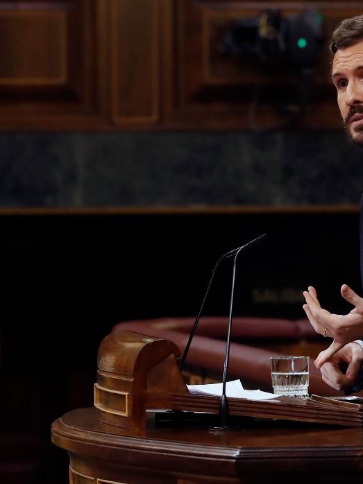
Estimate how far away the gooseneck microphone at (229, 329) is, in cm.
964.1
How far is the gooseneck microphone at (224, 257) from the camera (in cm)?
980.7
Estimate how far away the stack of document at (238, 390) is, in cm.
981.4
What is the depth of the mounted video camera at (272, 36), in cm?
1788.8
